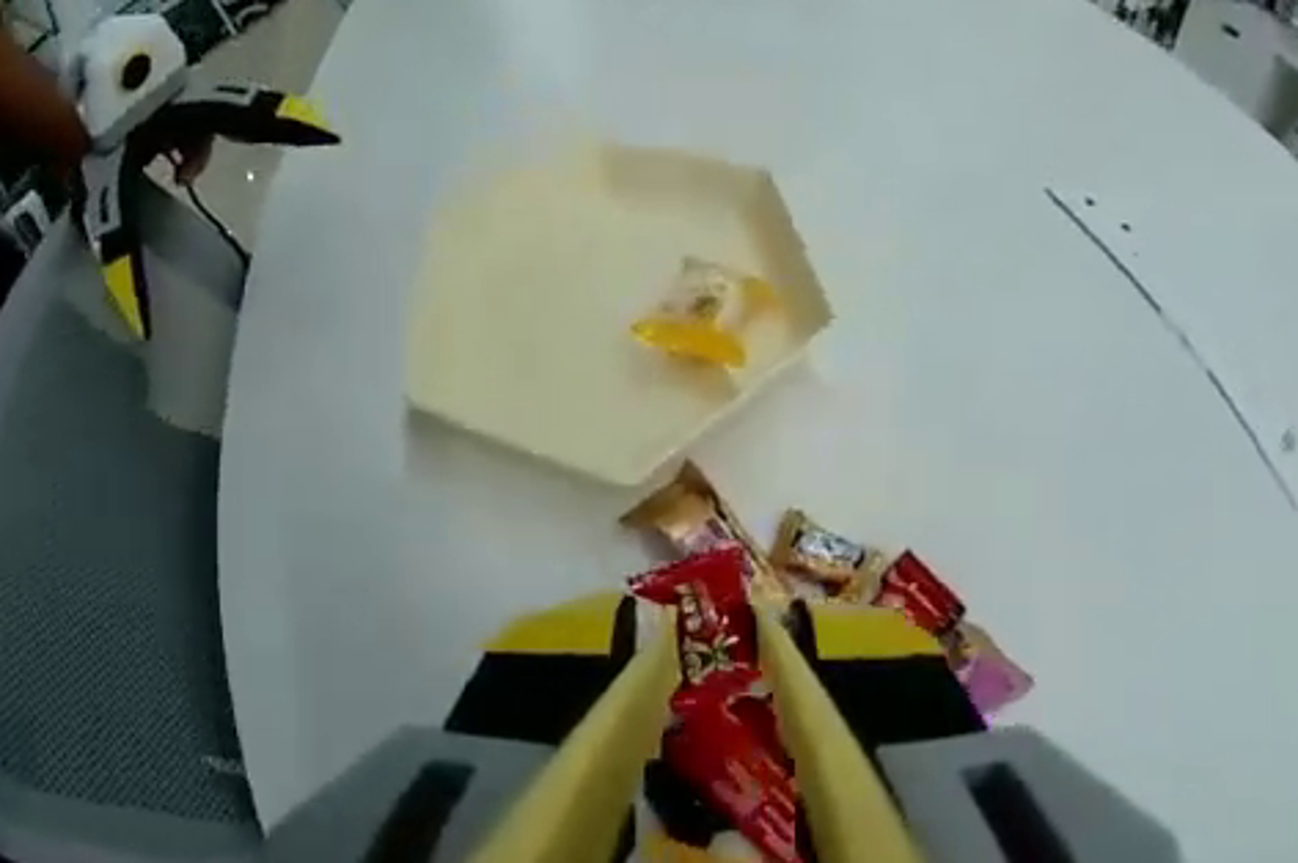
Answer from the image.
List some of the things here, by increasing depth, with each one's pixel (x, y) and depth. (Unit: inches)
brown wrapped candy: [837, 564], 8.5 in
brown wrapped candy: [688, 515], 8.6 in
yellow wrapped candy: [708, 311], 10.3 in
cream hexagonal tray: [529, 287], 12.1 in

